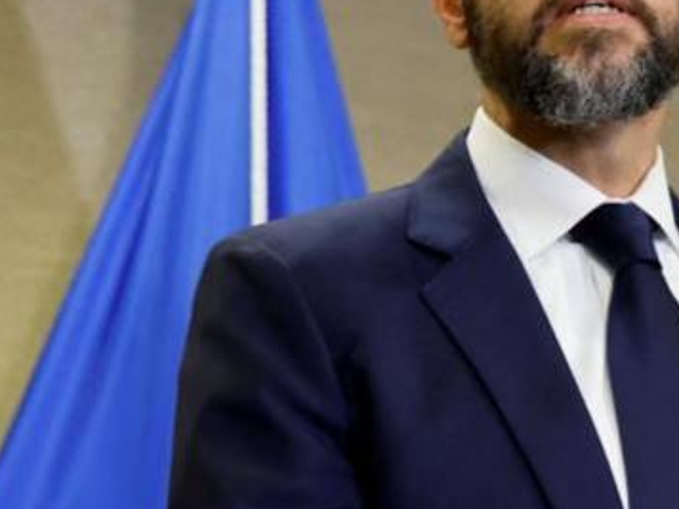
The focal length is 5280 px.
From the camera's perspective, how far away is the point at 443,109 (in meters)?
9.25

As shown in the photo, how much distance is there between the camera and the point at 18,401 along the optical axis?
832cm

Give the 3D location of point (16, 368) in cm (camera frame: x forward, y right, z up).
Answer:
(833, -51, -18)

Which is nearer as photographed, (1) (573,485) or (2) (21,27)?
(1) (573,485)

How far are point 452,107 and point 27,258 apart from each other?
112cm

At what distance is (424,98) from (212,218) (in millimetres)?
1433

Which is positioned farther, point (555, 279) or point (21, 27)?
point (21, 27)

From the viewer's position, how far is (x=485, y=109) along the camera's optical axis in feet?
13.7

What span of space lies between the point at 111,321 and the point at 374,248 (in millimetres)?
3972

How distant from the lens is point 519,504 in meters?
3.60

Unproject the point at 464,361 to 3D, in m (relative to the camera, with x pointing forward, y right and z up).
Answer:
(3.73, 0.09, -0.08)

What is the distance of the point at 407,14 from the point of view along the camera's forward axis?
9255 millimetres

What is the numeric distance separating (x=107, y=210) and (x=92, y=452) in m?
0.45

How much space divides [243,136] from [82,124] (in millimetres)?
680

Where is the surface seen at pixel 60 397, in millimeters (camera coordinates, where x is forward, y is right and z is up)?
(7712, -408, -209)

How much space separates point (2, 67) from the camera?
28.0 feet

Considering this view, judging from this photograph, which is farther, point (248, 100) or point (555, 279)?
point (248, 100)

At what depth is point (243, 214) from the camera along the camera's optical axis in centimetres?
788

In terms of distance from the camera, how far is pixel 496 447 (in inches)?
143

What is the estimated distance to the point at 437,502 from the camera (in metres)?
3.59

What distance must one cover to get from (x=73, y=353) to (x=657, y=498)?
4150 mm
